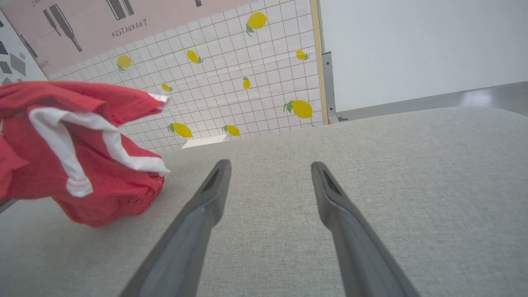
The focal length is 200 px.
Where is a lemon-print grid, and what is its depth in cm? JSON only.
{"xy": [213, 103], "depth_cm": 89.0}
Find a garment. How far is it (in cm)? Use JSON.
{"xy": [70, 161], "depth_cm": 18.3}
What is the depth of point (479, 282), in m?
0.131
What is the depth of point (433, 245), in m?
0.157
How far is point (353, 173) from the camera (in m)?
0.244
